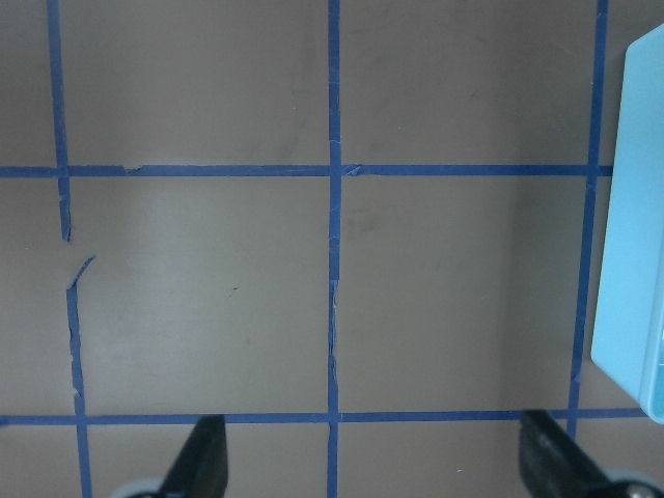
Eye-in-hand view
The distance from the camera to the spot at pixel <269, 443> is 47.7 centimeters.
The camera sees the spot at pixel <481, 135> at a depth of 43.7 centimeters.
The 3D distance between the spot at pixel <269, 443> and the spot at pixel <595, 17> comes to 50.1 centimeters.
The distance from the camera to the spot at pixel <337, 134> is 43.4 centimeters.
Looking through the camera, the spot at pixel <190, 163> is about 43.5 centimeters away.
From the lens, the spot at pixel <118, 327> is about 45.6 centimeters away.
